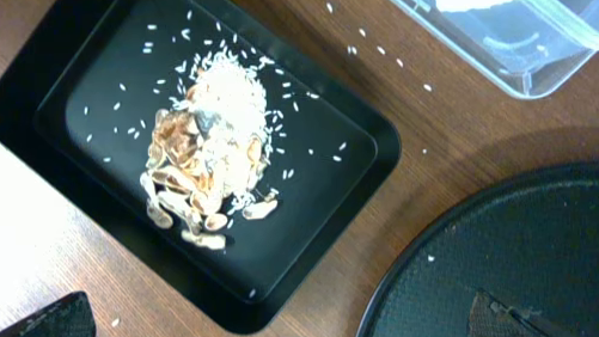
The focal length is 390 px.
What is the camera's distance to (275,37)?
0.279 m

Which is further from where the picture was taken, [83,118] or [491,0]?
[83,118]

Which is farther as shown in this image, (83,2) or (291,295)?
(83,2)

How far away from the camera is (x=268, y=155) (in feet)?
1.017

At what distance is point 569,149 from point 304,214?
0.683 feet

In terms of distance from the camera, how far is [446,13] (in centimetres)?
29.6

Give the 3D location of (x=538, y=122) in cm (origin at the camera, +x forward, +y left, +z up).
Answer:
(30.2, -18.2, 3.5)

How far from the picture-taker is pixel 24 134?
1.025ft

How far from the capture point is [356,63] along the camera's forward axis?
0.310 meters

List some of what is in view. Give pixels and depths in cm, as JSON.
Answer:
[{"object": "shallow black rectangular tray", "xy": [349, 154], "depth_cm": 30.7}]

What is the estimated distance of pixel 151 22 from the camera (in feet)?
1.040

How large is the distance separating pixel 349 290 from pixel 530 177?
6.36 inches

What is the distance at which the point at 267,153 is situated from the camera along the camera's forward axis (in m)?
0.310

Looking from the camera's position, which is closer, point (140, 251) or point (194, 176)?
point (140, 251)

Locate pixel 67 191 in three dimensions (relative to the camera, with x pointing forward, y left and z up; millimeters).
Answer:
(293, 180, -18)

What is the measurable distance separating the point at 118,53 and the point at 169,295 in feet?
0.677

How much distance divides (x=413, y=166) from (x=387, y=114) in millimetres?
46

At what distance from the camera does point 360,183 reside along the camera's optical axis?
11.98 inches
